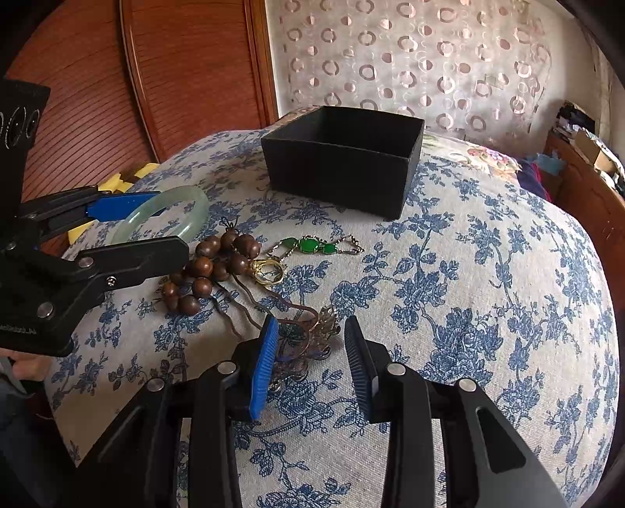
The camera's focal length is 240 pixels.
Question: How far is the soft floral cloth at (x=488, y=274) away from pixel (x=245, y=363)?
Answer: 0.17 m

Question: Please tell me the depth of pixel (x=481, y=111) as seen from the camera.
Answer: 1.25 m

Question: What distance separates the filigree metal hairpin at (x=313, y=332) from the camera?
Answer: 0.13 m

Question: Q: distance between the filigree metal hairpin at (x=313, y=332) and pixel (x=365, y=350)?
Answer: 0.05 m

